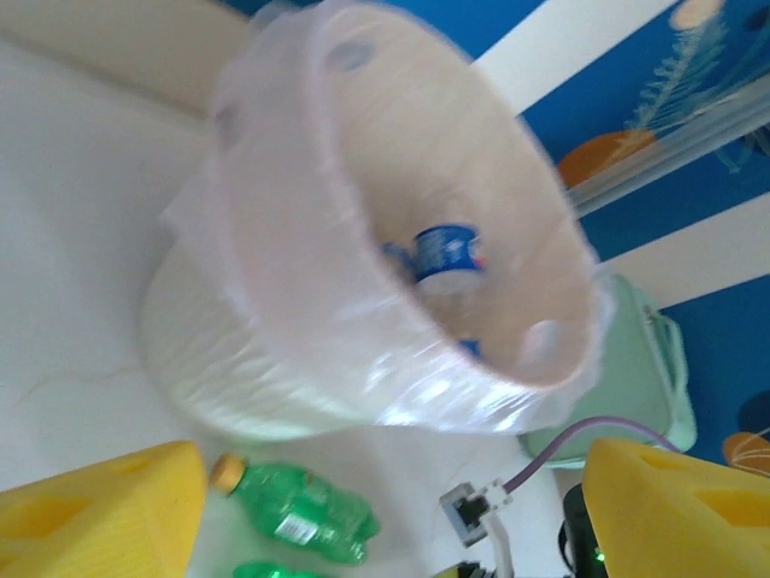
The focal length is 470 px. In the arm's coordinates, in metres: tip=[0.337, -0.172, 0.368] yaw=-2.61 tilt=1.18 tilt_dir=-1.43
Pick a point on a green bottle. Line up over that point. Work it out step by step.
Green bottle: at (292, 505)
Going straight down, the gripper lands at: (32, 557)
Gap right in the image ≈ 0.158 m
Gap up in the image ≈ 0.040 m
Image right, in the arm's axes = (cos(yaw), sin(yaw)) = (cos(-2.61), sin(-2.61)) = (-0.862, -0.507)
Image up, in the arm's axes = (-sin(yaw), cos(yaw)) = (0.507, -0.862)
Move = gap right × image right + gap up × image up = 0.158 × (-0.862, -0.507) + 0.040 × (0.507, -0.862) = (-0.116, -0.115) m
Target = tip + move = (0.337, -0.172) + (-0.116, -0.115) = (0.221, -0.287) m
Distance to move = √((-0.116)² + (-0.115)²) = 0.163 m
Lined up before moving (within 0.02 m)? 0.163 ≥ 0.02, so no
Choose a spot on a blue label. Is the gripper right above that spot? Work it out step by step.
Blue label: at (448, 247)
Going straight down, the gripper lands at: (32, 557)
Gap right in the image ≈ 0.173 m
Gap up in the image ≈ 0.214 m
Image right, in the arm's axes = (cos(yaw), sin(yaw)) = (cos(-2.61), sin(-2.61)) = (-0.862, -0.507)
Image up, in the arm's axes = (-sin(yaw), cos(yaw)) = (0.507, -0.862)
Move = gap right × image right + gap up × image up = 0.173 × (-0.862, -0.507) + 0.214 × (0.507, -0.862) = (-0.041, -0.272) m
Target = tip + move = (0.337, -0.172) + (-0.041, -0.272) = (0.296, -0.444) m
Distance to move = √((-0.041)² + (-0.272)²) = 0.275 m
Lined up (within 0.02 m)? 0.275 ≥ 0.02, so no
